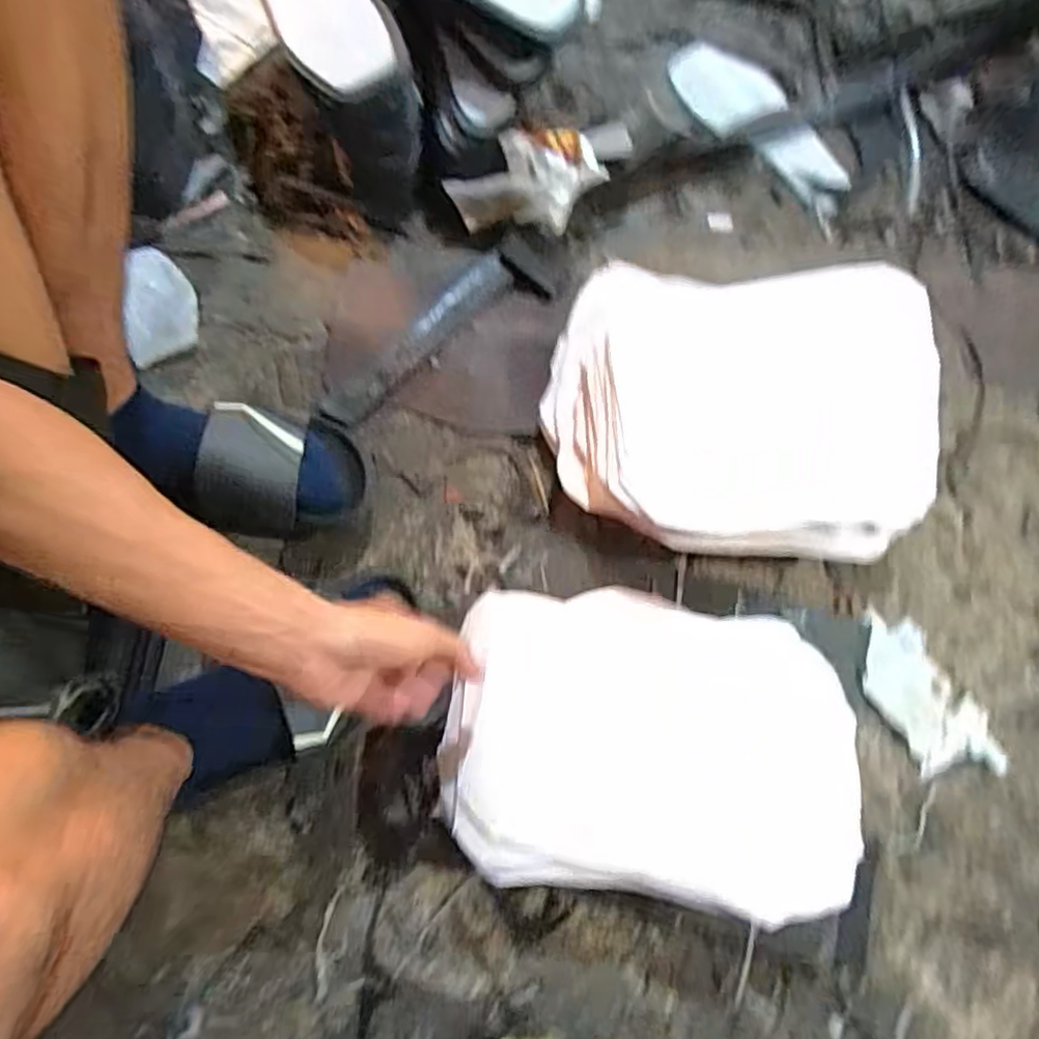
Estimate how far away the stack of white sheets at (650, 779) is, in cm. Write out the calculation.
Opposite edges: (437, 763), (860, 766)
Real size ≈ 32.1 cm
Apparent size = √((860 − 437)² + (766 − 763)²) = 423 px
Focal length ≈ 670 px
Distance = focal length × real size / apparent size = 670 × 32.1 / 423 = 50.8 cm
